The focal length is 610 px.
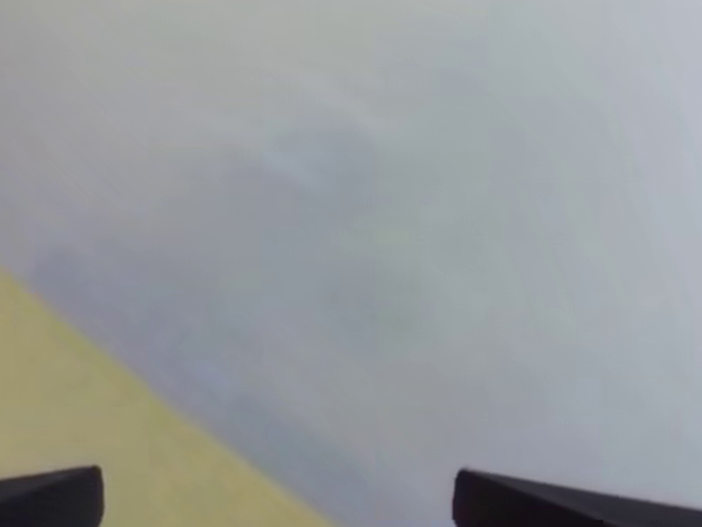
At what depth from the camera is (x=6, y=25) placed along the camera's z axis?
363mm

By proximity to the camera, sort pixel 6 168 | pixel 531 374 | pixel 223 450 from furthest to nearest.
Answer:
1. pixel 6 168
2. pixel 531 374
3. pixel 223 450

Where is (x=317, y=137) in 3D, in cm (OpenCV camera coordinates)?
(-1.8, -7.0, 33.2)

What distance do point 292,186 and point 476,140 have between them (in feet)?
0.35

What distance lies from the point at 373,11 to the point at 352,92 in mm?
46

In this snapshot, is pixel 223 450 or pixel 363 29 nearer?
pixel 223 450

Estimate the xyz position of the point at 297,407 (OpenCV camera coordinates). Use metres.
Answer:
(-0.035, 0.098, 0.406)

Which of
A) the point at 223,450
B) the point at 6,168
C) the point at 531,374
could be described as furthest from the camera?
the point at 6,168

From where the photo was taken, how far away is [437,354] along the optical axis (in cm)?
36.0

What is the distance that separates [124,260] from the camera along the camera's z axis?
0.41 m

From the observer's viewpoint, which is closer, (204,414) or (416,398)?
(416,398)

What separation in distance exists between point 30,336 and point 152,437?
2.93 inches

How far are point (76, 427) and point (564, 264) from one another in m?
0.25

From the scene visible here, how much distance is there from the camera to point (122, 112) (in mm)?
362

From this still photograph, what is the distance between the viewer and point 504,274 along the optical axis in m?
0.33

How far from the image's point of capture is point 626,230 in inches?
11.72

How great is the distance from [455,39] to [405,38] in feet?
0.08

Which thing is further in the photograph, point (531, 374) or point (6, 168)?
point (6, 168)

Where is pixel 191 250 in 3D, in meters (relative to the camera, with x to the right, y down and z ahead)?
(-0.102, -0.009, 0.386)

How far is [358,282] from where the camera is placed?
35.9 cm

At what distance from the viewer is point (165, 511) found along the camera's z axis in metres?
0.22

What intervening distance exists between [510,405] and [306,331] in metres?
0.14

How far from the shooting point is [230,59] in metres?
0.33
